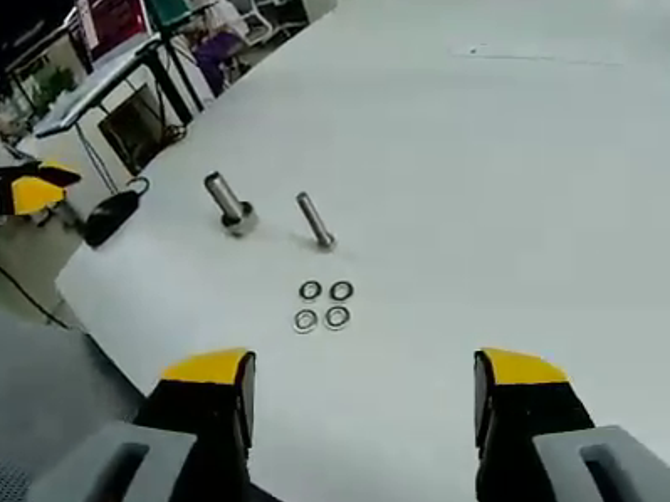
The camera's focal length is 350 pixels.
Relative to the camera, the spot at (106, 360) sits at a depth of 12.0 inches.
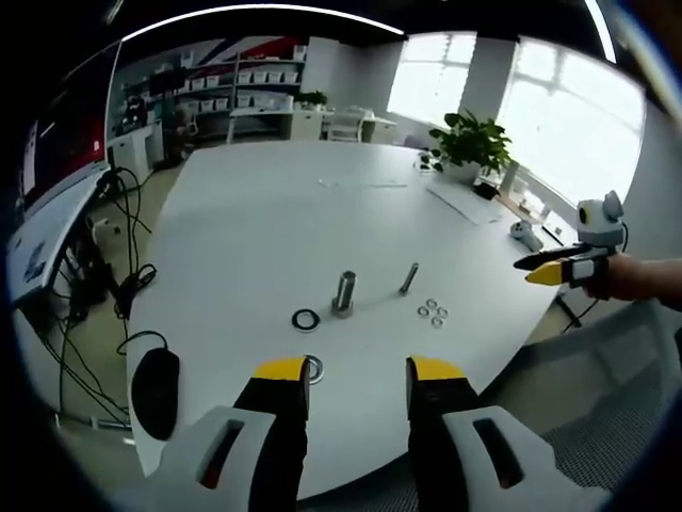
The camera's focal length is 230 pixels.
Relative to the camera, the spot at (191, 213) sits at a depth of 16.3 inches.
